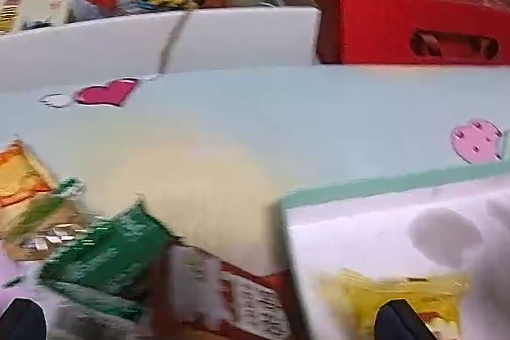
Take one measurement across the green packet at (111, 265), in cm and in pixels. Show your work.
Physical span ≈ 3.6 cm
Edge pixels: (86, 231), (127, 288)
Span in pixels = sqrt((127 - 86)^2 + (288 - 231)^2) = 70 px
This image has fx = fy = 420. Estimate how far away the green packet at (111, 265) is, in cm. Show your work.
Depth = focal length * physical span / span in pixels = 420 * 3.6 / 70 = 21.6 cm
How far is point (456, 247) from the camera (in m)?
0.24
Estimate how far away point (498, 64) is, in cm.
44.8
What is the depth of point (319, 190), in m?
0.24
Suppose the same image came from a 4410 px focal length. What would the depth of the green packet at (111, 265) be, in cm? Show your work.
Depth = focal length * physical span / span in pixels = 4410 * 3.6 / 70 = 226.8 cm
